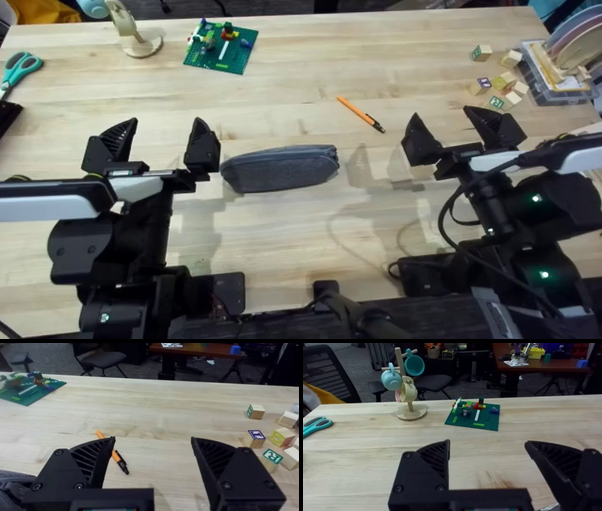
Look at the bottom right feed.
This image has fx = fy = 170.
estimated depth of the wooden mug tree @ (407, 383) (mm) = 482
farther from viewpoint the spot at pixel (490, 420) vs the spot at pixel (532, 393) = spot at pixel (532, 393)
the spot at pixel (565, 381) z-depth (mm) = 2792
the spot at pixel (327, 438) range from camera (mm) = 486
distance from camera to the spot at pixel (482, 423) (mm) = 518
